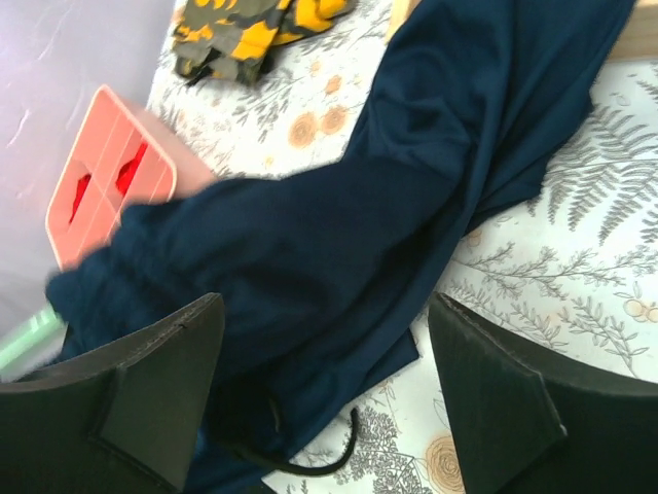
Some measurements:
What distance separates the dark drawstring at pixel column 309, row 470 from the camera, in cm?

32.6

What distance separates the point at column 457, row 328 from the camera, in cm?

11.7

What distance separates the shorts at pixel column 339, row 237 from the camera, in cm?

20.9

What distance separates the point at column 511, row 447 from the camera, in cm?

8.2

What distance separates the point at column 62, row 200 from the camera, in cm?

61.9

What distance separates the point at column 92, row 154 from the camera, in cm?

58.7

